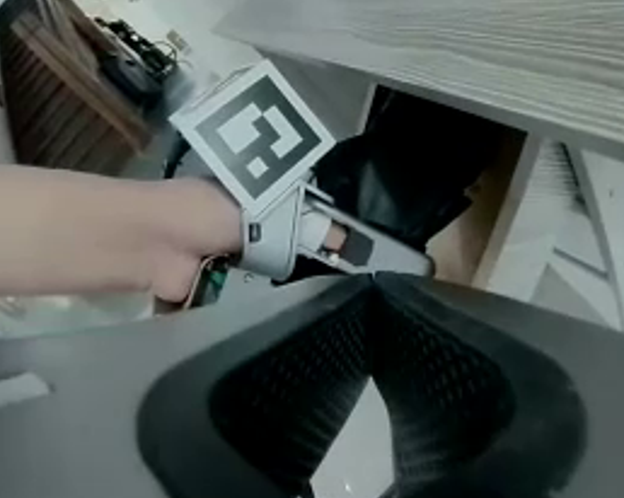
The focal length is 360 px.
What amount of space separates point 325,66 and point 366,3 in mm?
71

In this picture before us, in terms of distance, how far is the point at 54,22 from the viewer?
2.451m

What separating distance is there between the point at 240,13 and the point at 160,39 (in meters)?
4.614

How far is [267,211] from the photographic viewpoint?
196mm

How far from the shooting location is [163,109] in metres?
3.162

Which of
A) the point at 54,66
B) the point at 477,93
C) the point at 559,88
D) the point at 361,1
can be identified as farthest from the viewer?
the point at 54,66

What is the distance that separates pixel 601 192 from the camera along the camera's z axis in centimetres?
20.6

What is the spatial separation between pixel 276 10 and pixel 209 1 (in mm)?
850

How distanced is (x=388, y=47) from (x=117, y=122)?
293.5 cm

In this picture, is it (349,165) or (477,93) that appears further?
(349,165)

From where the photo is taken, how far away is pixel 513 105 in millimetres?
105

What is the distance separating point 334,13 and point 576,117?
10.82 inches

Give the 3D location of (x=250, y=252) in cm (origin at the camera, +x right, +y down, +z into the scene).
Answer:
(-3.2, 0.2, 20.2)

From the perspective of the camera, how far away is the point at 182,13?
1087mm

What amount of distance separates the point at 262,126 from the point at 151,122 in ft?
11.447

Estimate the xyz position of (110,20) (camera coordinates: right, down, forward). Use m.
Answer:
(-2.906, -2.803, 4.080)

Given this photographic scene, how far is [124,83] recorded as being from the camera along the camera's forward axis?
3.385 m

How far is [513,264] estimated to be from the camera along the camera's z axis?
0.229 m

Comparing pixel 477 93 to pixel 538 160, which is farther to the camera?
pixel 538 160

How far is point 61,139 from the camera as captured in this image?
305.2 cm

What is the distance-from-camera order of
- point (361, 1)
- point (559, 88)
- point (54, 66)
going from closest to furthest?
point (559, 88), point (361, 1), point (54, 66)

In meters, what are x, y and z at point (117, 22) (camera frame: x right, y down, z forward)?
(-2.787, -2.770, 4.090)

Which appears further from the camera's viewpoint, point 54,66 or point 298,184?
point 54,66
